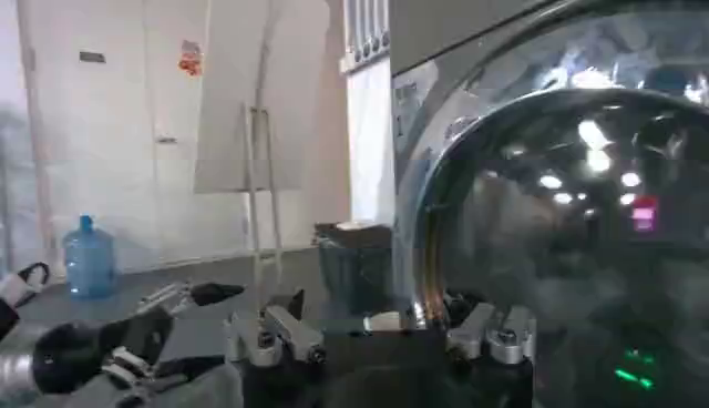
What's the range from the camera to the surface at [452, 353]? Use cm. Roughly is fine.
14cm
